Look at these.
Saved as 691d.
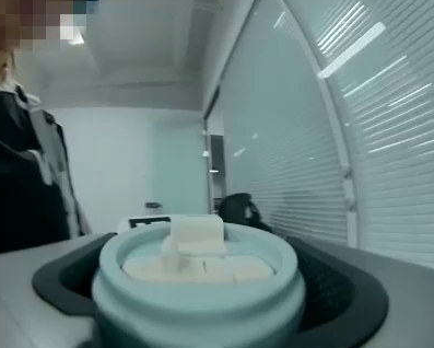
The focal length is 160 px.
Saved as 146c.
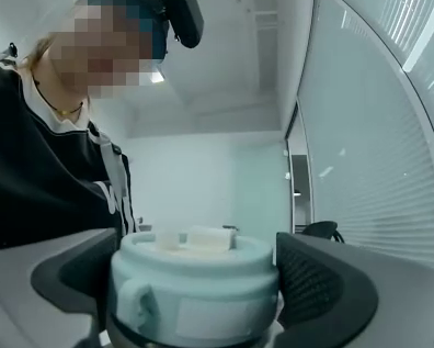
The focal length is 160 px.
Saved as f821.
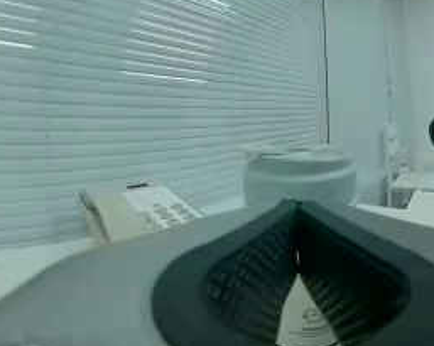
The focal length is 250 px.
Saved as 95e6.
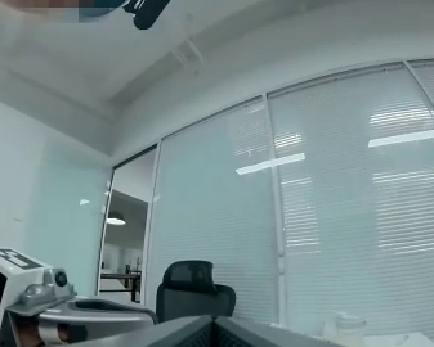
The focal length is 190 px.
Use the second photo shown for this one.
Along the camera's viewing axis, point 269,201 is 2.26 m out.
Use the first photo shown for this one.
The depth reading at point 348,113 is 0.43 m.
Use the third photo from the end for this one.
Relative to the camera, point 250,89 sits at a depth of 2.72 m.
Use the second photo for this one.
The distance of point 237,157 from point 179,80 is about 1.70 m.
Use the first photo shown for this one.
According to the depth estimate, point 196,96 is 2.53 m from the camera.
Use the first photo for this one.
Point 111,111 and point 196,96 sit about 1.37 m from each other.
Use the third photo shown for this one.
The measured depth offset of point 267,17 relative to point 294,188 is 0.50 m.
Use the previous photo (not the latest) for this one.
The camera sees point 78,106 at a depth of 0.44 m.
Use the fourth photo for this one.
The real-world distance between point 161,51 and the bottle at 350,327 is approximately 2.74 m.
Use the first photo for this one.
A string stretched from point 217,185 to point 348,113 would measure 2.07 m.
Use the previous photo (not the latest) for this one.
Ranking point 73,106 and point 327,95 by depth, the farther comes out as point 327,95.
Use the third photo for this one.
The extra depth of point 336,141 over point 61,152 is 0.58 m.
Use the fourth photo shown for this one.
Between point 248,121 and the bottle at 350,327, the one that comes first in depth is the bottle at 350,327.
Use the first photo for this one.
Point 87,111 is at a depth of 2.00 m.
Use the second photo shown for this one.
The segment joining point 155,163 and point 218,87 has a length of 1.79 m.
